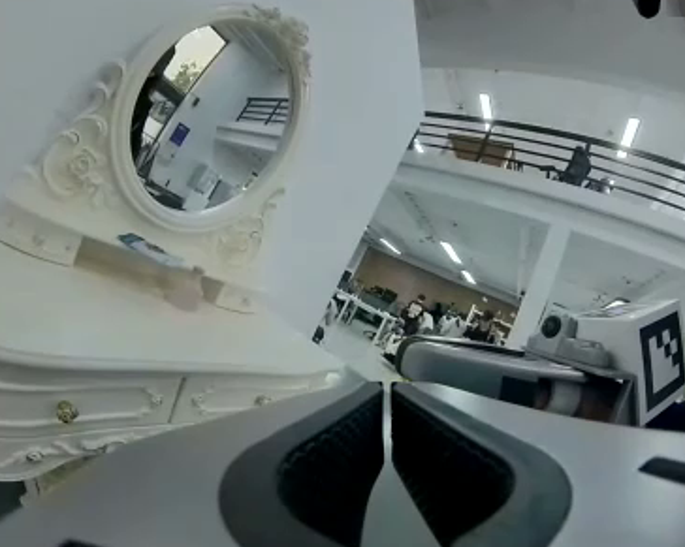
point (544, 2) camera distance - 7.6 feet
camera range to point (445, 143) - 11.1 feet
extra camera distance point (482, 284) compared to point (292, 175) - 13.2 feet
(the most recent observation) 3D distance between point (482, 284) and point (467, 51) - 14.1 feet
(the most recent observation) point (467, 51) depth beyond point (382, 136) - 7.9 feet
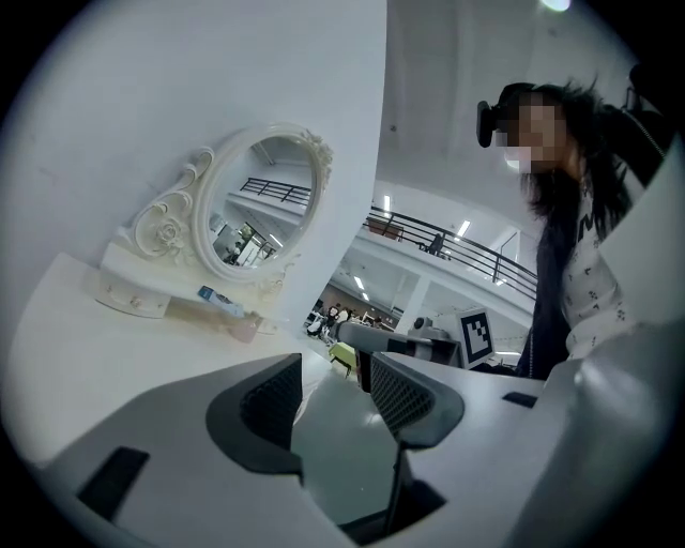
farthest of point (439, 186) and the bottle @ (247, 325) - point (439, 186)
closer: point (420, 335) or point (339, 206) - point (420, 335)
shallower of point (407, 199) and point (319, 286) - point (319, 286)
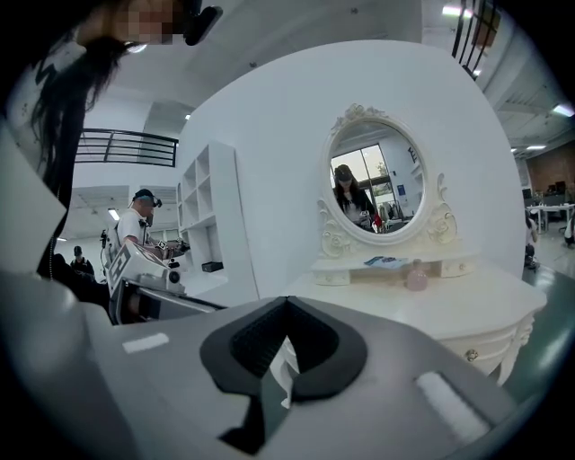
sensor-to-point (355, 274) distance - 1.8 feet
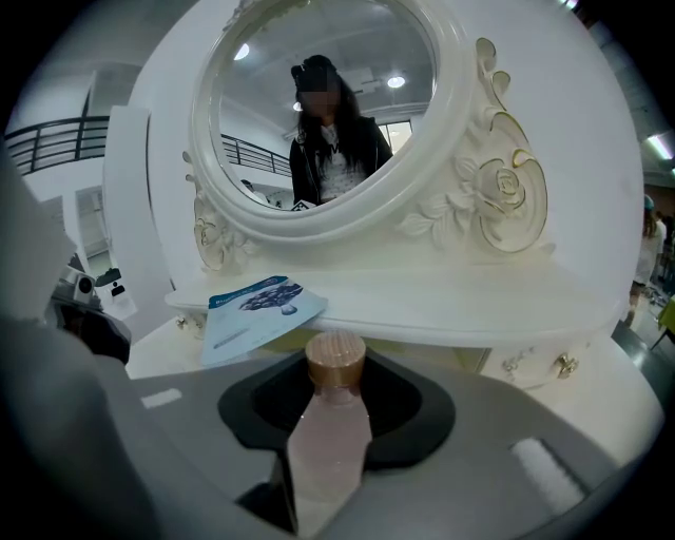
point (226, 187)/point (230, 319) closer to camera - point (230, 319)
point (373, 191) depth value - 0.5 feet
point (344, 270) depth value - 0.7 feet
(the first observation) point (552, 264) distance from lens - 7.3 feet
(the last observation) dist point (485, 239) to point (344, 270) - 0.6 feet
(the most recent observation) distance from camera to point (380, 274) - 0.6 feet
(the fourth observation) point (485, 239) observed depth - 0.5 feet
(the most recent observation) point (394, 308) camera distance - 0.4 feet
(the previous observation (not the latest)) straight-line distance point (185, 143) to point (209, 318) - 10.4 feet
